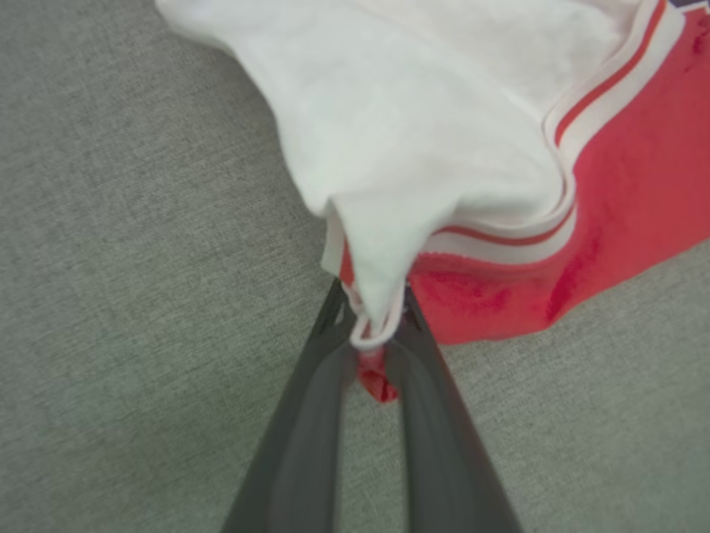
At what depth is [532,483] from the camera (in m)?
0.131

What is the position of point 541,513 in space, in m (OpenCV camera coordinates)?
(0.069, 0.092, 0.133)

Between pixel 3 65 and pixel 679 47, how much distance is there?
8.77 inches

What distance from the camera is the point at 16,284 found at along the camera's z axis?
0.357 feet

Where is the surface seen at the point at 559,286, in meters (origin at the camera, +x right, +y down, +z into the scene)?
(0.068, 0.007, 0.119)

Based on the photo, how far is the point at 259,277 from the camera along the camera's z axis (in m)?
0.114

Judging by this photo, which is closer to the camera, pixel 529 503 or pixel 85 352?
pixel 85 352

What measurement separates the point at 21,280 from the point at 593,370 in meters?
0.192

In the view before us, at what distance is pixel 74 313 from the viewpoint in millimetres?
110

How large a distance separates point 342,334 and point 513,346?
7.2cm

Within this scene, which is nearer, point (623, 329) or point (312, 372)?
point (312, 372)

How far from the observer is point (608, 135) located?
11.4 cm

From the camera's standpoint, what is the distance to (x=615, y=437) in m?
0.133

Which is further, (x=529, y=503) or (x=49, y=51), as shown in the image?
(x=529, y=503)

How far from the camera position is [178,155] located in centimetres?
11.1

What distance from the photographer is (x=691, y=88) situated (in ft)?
0.390

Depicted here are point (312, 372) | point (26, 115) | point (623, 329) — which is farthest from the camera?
point (623, 329)

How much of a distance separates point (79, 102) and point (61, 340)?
0.244 ft

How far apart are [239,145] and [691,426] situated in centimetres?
19.8

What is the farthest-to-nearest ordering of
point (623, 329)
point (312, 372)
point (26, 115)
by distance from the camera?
point (623, 329), point (26, 115), point (312, 372)

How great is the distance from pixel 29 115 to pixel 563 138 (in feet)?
0.549

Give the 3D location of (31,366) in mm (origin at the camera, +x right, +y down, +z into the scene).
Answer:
(-101, 31, 110)

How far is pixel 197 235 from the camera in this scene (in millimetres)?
112
